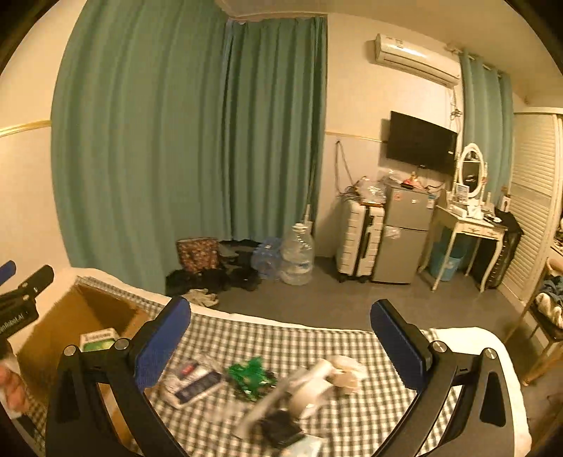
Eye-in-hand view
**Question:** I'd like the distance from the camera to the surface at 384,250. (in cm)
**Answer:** ~154.8 cm.

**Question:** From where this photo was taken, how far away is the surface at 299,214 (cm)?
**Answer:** ~204.2 cm.

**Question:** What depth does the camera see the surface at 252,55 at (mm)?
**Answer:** ~1523 mm.

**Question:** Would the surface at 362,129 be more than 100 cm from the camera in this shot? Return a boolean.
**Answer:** True

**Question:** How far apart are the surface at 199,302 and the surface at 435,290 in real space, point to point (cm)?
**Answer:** ~193.9 cm.

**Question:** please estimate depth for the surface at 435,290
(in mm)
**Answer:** ~1557 mm.

